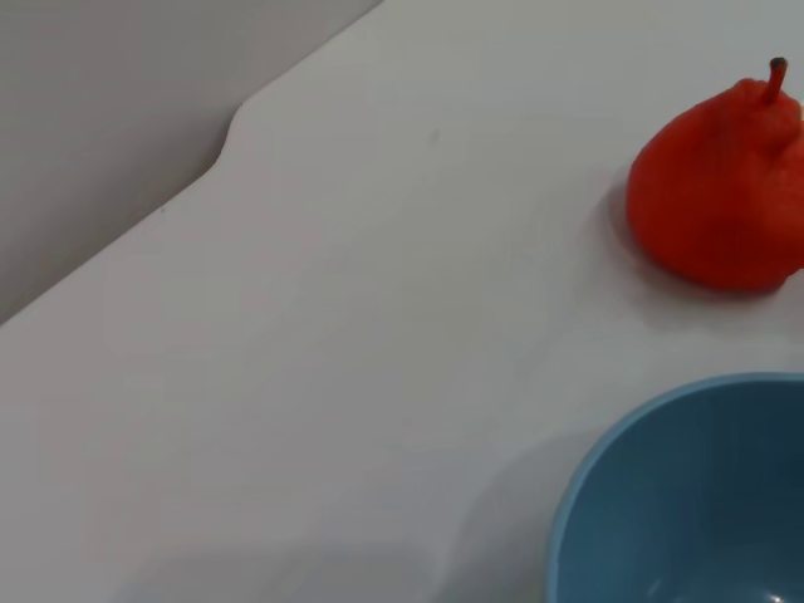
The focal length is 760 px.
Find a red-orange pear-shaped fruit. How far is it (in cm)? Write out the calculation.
Position in the image: (719, 189)
Edge pixels: (714, 97), (714, 288)
Size in the image = 288 - 97 = 191 px
Real size ≈ 7.9 cm
Distance = focal length · real size / size in the image = 760 · 7.9 / 191 = 31.4 cm
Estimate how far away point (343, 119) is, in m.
0.41
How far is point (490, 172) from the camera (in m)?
0.38
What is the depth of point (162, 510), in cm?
26.8
